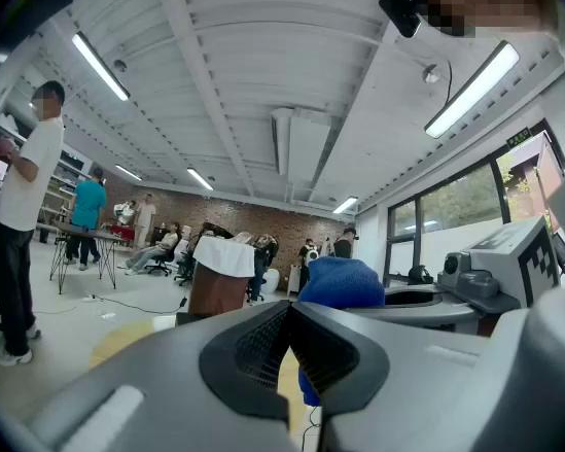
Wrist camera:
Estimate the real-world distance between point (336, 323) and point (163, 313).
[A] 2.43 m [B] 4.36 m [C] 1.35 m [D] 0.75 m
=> [A]
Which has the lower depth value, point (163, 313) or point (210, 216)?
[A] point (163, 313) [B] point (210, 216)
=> [A]
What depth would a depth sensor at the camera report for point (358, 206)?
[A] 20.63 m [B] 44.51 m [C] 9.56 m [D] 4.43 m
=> [D]
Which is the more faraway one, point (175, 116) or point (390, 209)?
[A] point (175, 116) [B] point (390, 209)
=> [B]
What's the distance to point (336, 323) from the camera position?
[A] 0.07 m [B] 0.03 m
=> [A]
